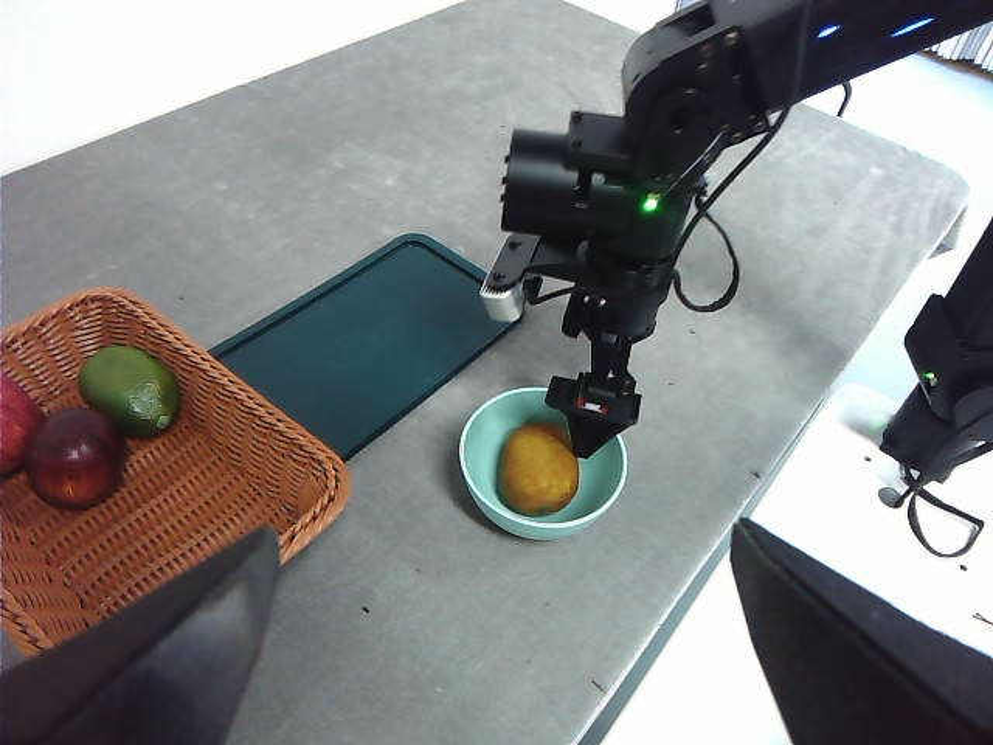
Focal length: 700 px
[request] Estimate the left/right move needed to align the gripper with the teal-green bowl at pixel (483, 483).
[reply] left by 2.0 centimetres
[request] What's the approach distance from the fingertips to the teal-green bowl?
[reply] 36.0 centimetres
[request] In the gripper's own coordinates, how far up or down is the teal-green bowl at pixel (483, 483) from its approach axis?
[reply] down by 19.1 centimetres
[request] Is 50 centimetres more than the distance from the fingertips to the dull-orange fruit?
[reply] yes
